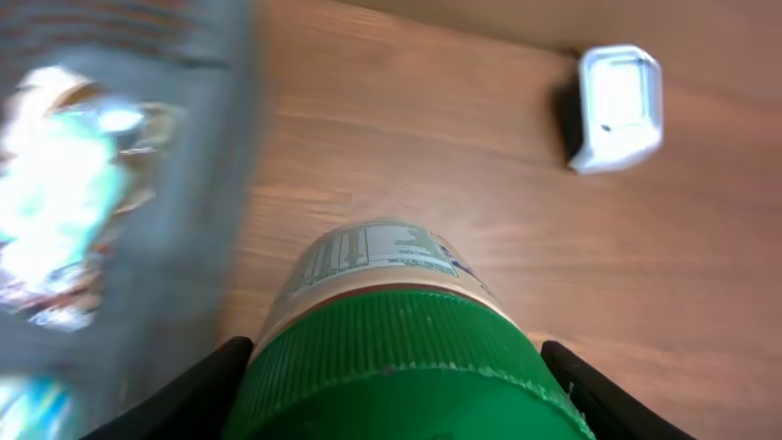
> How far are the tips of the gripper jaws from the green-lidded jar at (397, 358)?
3.7 centimetres
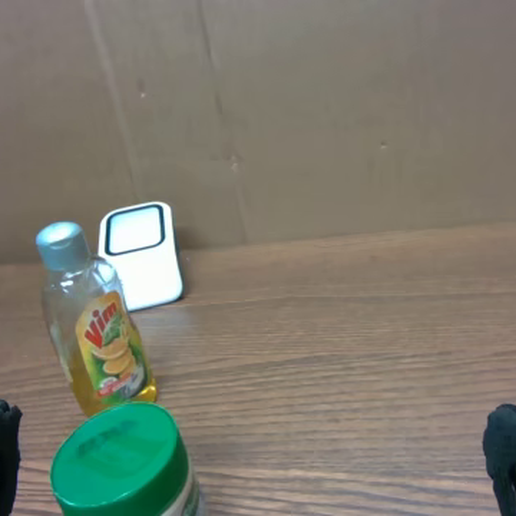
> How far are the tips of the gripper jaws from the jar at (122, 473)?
16.1 centimetres
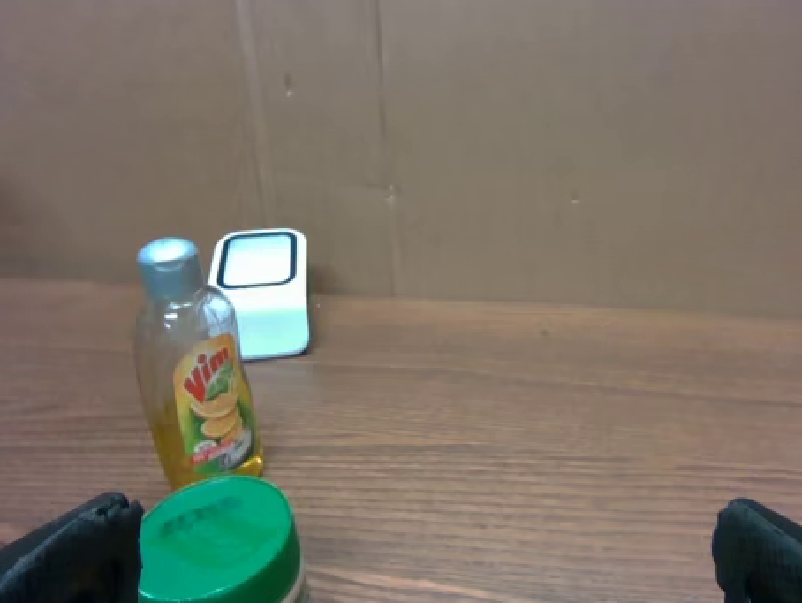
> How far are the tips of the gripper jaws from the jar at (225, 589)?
15.2 centimetres
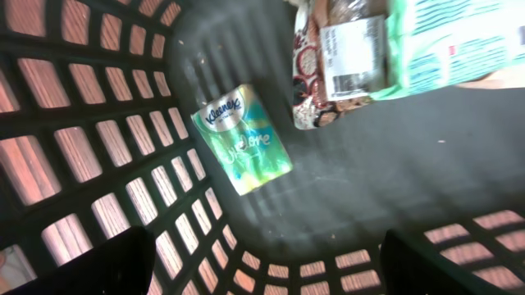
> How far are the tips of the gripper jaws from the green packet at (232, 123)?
11.9 centimetres
